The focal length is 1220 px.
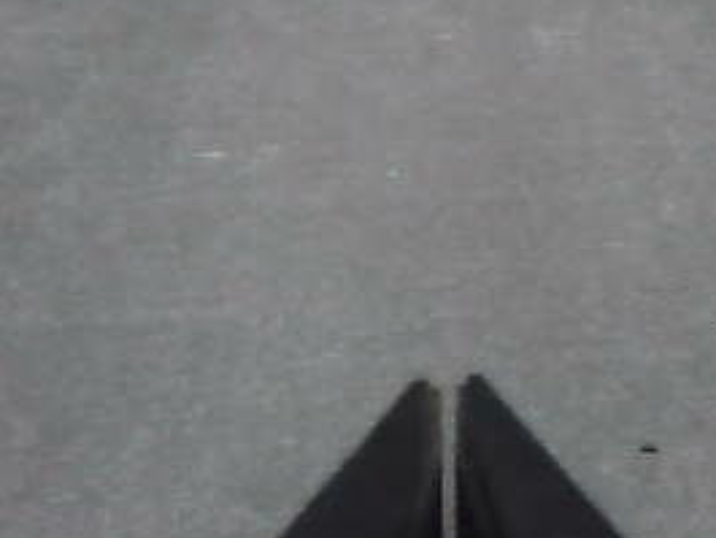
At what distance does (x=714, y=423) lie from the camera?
0.913ft

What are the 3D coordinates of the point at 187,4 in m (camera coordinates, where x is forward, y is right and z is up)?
(0.451, -0.063, 0.098)

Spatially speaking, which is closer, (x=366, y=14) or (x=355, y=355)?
(x=355, y=355)

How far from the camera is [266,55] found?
1.369 feet

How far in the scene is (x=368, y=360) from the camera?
0.301 meters

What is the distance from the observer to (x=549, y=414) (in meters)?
0.284

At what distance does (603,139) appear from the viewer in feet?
1.211

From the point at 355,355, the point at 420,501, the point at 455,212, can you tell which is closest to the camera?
the point at 420,501

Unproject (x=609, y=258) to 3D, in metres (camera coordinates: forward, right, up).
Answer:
(0.325, 0.067, 0.003)

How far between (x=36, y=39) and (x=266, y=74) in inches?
3.42

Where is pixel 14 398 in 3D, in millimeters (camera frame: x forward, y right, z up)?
(298, -79, -29)

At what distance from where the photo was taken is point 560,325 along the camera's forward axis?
0.306 metres

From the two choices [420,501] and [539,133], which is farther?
[539,133]

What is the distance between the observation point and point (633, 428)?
279mm

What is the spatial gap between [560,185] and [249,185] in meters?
0.090

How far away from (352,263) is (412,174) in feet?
0.141

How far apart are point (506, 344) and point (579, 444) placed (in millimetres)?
35

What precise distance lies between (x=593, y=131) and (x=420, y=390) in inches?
10.28

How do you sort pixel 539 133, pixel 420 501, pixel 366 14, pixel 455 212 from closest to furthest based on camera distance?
pixel 420 501
pixel 455 212
pixel 539 133
pixel 366 14

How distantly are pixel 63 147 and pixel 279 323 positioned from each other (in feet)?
0.357

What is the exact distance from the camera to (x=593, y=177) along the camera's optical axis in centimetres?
35.3

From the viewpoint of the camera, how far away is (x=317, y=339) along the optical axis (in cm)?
30.8

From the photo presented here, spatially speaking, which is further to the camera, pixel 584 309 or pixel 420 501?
pixel 584 309
